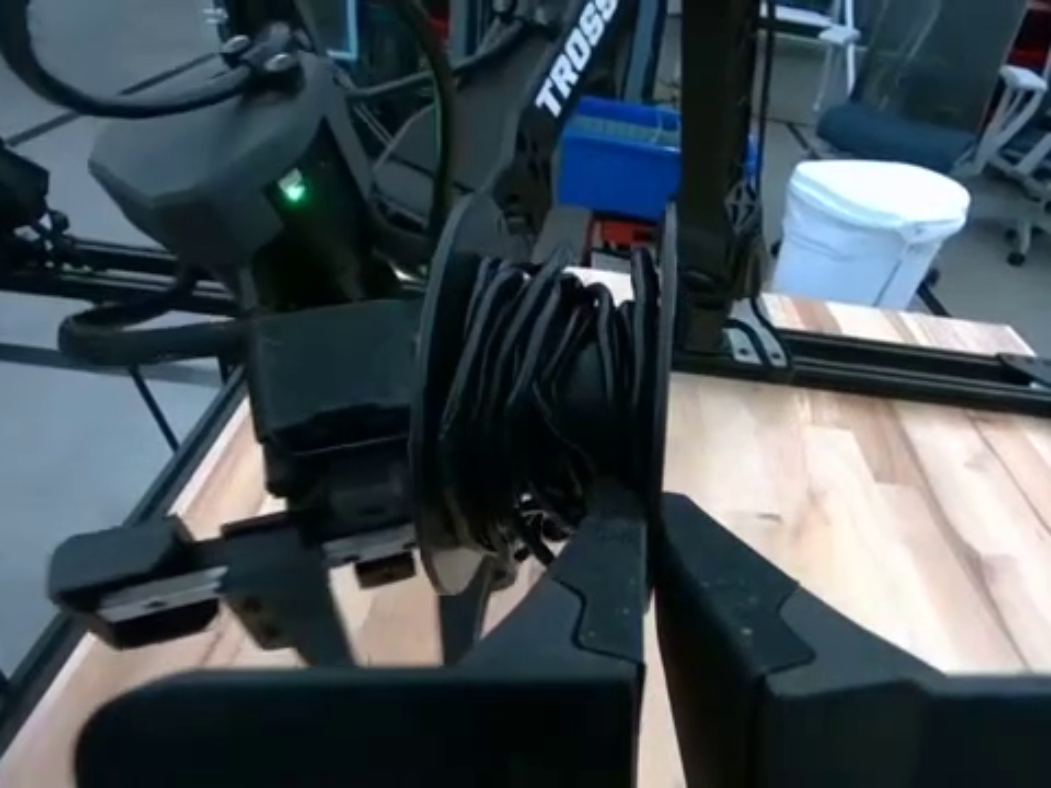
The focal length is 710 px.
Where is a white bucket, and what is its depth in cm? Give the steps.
Location: (874, 230)
Opposite edges: (782, 220), (942, 243)
Apparent size = sqrt((942 - 782)^2 + (243 - 220)^2) = 162 px
Real size: about 37.7 cm
Distance from the camera = focal length * real size / apparent size = 710 * 37.7 / 162 = 165.2 cm
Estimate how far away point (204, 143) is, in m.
0.207
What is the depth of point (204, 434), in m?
0.497
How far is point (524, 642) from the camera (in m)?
0.061
